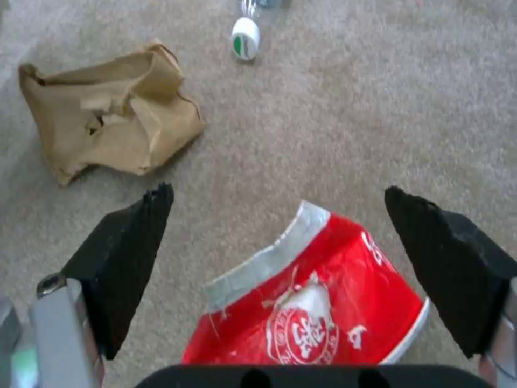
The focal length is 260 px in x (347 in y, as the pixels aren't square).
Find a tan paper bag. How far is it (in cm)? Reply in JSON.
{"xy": [117, 113], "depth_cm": 23.8}
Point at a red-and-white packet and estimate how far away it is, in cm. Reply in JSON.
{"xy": [320, 298], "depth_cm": 16.4}
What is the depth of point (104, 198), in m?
0.25
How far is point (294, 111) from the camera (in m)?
0.28
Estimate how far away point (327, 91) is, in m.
0.29
